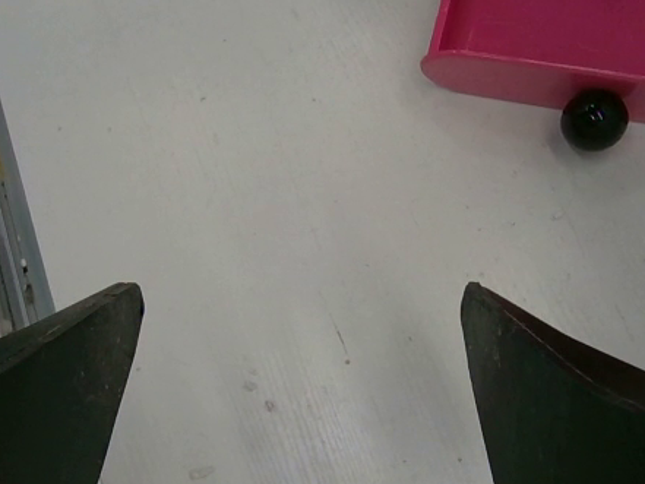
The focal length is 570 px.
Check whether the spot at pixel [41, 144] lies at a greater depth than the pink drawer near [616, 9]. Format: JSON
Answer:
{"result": true}
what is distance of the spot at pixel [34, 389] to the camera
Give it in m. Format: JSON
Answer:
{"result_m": 0.10}
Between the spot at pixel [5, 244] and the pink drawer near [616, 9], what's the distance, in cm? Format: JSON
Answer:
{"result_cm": 39}
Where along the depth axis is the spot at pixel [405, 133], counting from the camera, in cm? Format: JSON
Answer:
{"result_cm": 32}
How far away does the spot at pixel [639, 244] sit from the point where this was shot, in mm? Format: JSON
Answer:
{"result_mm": 283}
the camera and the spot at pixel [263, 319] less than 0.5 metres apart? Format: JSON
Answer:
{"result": true}
